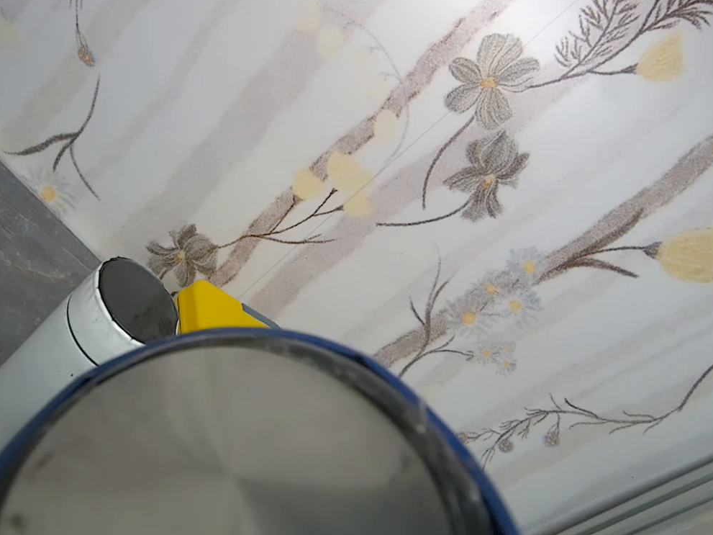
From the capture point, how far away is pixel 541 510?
85.9 centimetres

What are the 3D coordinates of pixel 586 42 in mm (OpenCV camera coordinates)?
(244, -237, 600)

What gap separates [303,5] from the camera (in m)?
0.536

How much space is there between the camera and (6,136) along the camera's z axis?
53.8 centimetres

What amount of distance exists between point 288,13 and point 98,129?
27.3cm

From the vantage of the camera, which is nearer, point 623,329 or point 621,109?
point 621,109

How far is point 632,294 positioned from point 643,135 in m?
0.196

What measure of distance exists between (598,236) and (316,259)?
351mm

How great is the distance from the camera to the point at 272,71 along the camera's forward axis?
22.03 inches

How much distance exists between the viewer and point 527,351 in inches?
29.62

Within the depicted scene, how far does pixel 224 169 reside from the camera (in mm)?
598

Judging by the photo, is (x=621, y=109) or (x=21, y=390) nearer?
(x=21, y=390)

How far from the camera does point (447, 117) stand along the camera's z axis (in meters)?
0.615

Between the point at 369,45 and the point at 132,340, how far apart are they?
451mm

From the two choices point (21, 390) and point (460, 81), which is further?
point (460, 81)

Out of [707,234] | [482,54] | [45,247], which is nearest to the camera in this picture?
[45,247]

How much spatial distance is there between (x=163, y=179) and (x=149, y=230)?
0.236ft

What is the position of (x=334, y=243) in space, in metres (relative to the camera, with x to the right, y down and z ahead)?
(-0.035, -0.032, 0.658)

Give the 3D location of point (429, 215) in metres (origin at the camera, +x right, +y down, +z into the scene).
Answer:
(0.085, -0.064, 0.661)

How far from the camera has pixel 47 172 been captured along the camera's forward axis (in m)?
0.564

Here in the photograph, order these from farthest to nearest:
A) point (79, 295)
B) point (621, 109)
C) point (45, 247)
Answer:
point (621, 109) → point (45, 247) → point (79, 295)

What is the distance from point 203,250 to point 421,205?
29.3 cm

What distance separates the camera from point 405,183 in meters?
0.640
